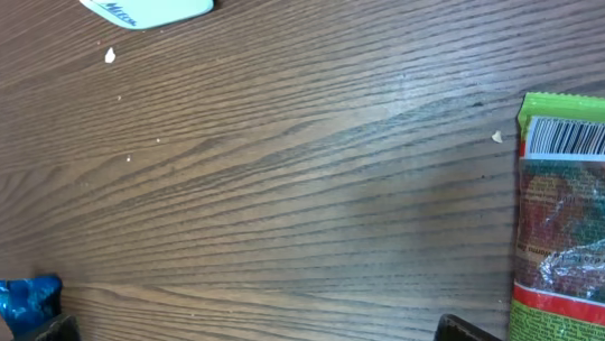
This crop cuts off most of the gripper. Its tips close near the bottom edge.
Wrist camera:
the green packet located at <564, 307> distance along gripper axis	6.9 centimeters
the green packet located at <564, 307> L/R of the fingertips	Right
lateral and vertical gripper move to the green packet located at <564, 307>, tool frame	15.3 centimeters right / 5.1 centimeters down
